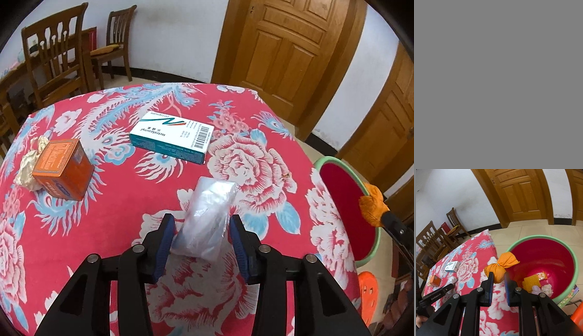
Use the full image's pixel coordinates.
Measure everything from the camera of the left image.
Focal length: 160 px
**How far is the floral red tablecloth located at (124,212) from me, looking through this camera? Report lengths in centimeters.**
around 13.0 centimeters

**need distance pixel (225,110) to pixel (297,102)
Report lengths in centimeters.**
around 136.6 centimeters

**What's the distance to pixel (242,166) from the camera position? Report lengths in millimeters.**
around 182 millimeters

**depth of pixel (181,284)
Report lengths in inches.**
around 4.1 inches

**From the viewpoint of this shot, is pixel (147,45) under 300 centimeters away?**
yep

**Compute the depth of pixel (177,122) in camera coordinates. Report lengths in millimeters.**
around 181 millimeters

